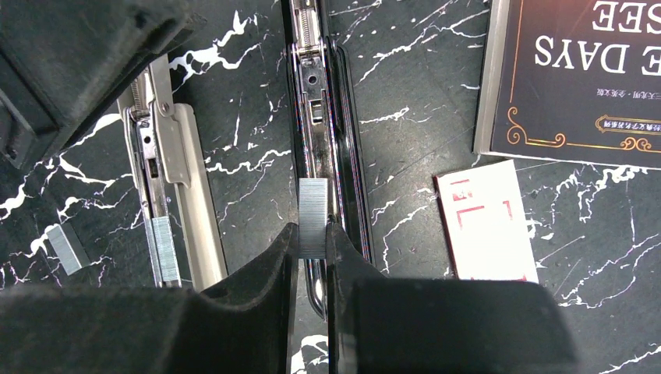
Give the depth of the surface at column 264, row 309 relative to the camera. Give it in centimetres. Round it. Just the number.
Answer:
6
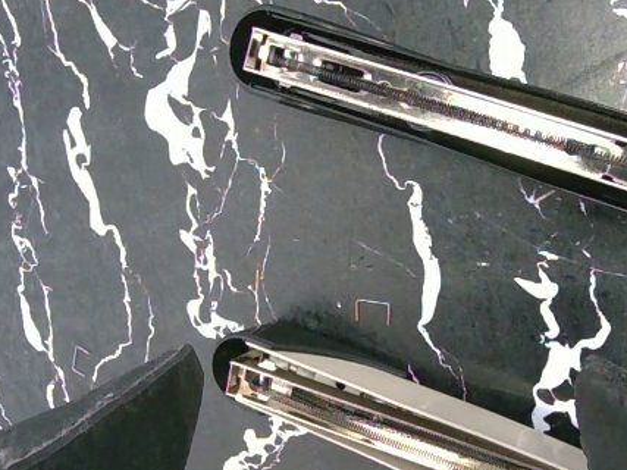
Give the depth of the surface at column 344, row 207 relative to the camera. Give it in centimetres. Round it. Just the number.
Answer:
22
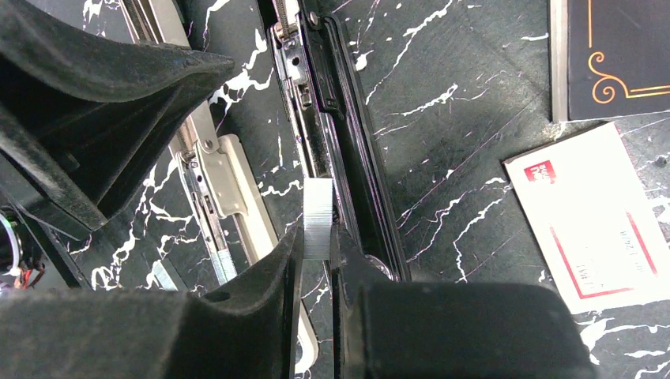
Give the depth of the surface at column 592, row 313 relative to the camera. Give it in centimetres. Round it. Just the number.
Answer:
15
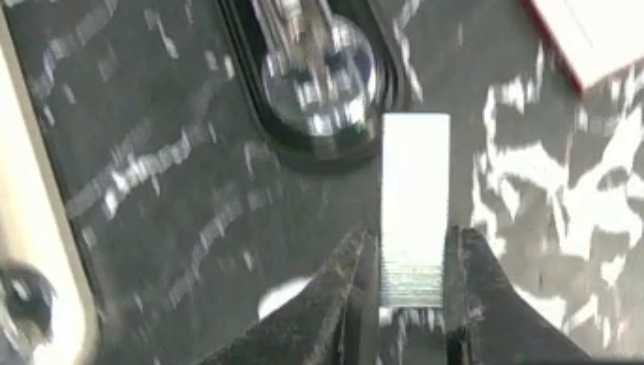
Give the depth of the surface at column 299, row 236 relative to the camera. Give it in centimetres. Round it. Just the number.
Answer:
21
